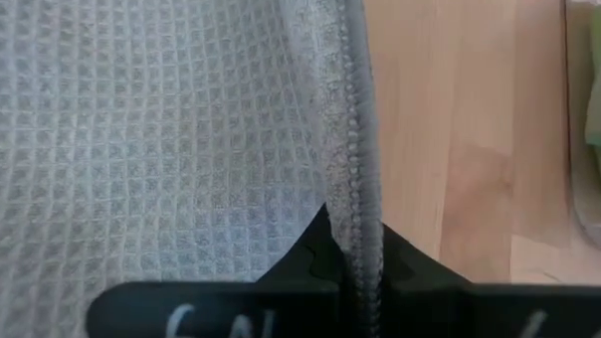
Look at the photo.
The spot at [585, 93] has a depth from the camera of 0.233 m.
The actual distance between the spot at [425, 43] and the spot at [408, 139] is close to 0.068 m.
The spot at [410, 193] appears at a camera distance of 0.171 m.
